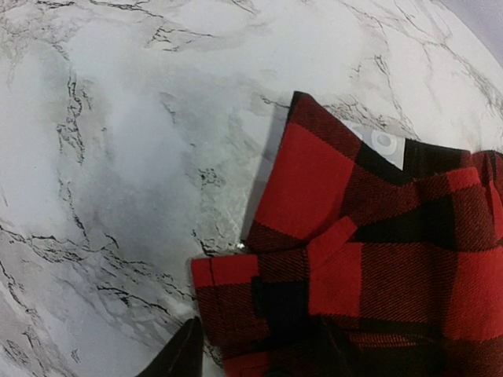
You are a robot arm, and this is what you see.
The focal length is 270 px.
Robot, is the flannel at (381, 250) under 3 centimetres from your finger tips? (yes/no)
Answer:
No.
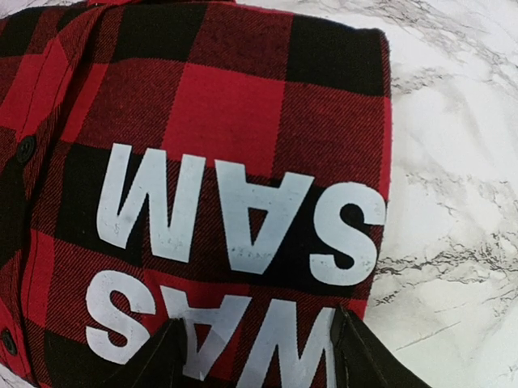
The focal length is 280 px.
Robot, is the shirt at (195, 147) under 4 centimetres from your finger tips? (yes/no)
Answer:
No.
